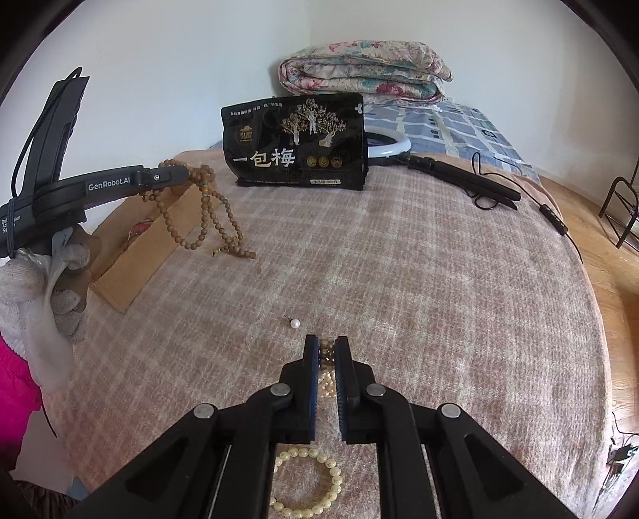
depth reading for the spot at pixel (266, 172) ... 371 mm
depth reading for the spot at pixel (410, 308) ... 221 mm
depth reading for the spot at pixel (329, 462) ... 140 mm
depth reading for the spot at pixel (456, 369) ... 177 mm
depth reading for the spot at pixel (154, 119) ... 457 mm
